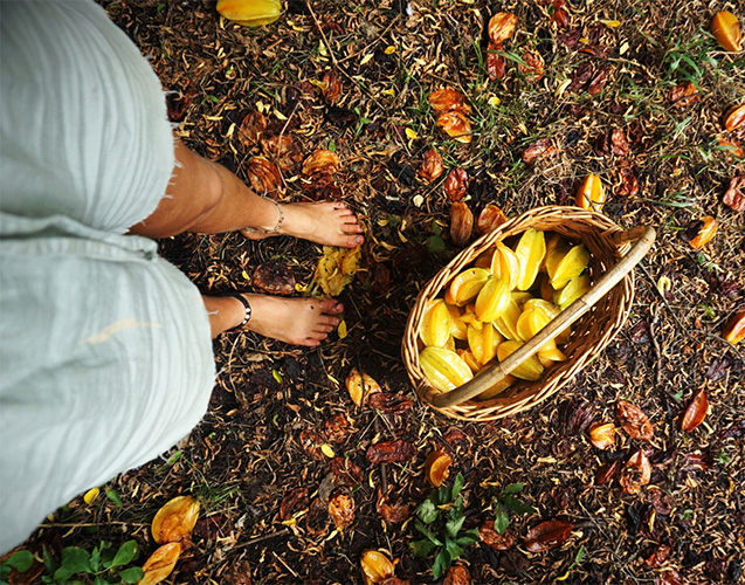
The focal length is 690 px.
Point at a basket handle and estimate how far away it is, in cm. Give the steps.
Pixel: (557, 324)
Edges: (435, 406), (653, 235)
Apparent span = √((653 − 435)² + (406 − 235)²) = 277 px
True span ≈ 42.4 cm
Distance from the camera = focal length × true span / apparent span = 690 × 42.4 / 277 = 105.6 cm
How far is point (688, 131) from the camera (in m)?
1.52
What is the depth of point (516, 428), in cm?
146.7
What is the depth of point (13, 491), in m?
0.73
